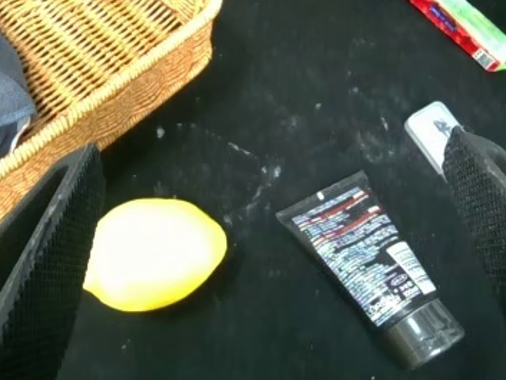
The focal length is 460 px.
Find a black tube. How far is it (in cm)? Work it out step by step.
Pixel: (339, 221)
Endpoints: (318, 192), (425, 362)
Size in pixels = sqrt((425 - 318)^2 + (362 - 192)^2) = 201 px
Physical size: about 12.9 cm
Depth = focal length * physical size / size in pixels = 460 * 12.9 / 201 = 29.5 cm
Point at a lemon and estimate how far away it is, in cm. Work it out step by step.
Pixel: (161, 240)
Endpoints: (154, 200), (154, 309)
Size in pixels = 309 - 200 = 109 px
Physical size: about 6.2 cm
Depth = focal length * physical size / size in pixels = 460 * 6.2 / 109 = 26.2 cm
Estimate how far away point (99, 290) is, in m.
0.26
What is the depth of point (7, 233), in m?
0.09
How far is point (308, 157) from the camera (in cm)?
35.3
